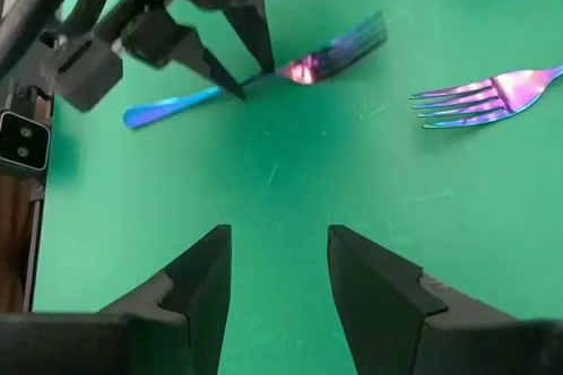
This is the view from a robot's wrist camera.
image from the wrist: is it up or down to get on the thin iridescent metal utensil at [326, 62]
Answer:
up
For the next grasp on the fork at [488, 99], shift left or shift right?
Answer:
right
How far does the hand have to reach forward to get level with the fork at [488, 99]? [cm] Just the number.
Answer:
10
sideways move needed to align with the thin iridescent metal utensil at [326, 62]? [cm] Just the number. Positive means right.
Answer:
+4
How far should the end effector advance along its axis to be level with the thin iridescent metal utensil at [326, 62]? [cm] Just the number.
Answer:
15
